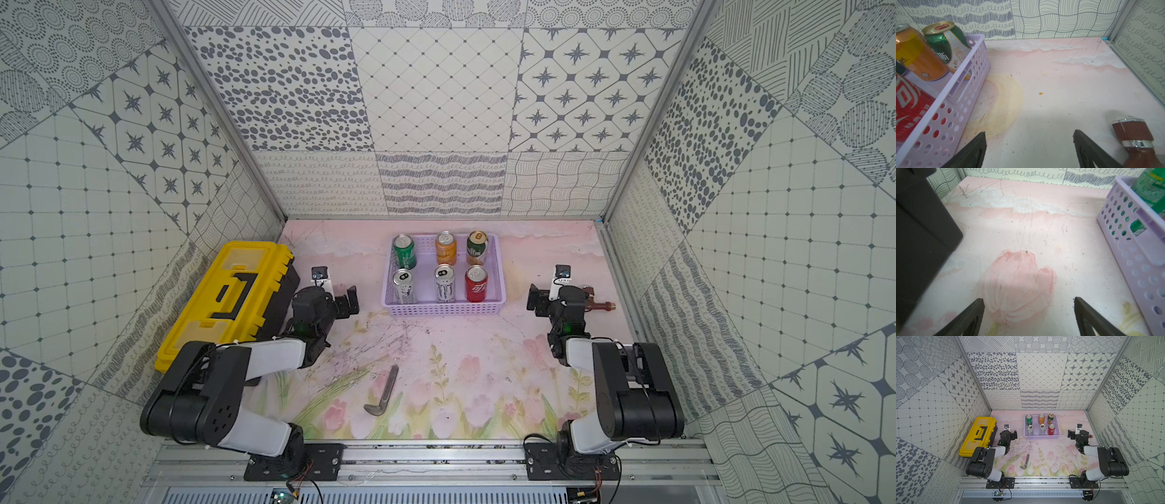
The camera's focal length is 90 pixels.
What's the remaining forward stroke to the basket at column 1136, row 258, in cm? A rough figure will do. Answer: 5 cm.
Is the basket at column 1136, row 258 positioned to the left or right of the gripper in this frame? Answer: Right.
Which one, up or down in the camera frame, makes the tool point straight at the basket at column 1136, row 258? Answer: Up.
